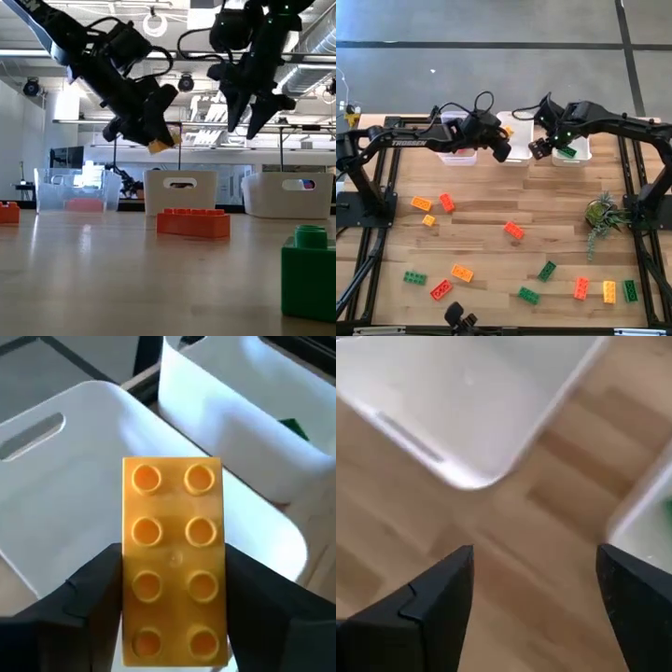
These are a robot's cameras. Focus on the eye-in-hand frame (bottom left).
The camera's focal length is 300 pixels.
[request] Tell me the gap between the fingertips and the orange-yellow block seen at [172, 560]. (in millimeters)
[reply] 15
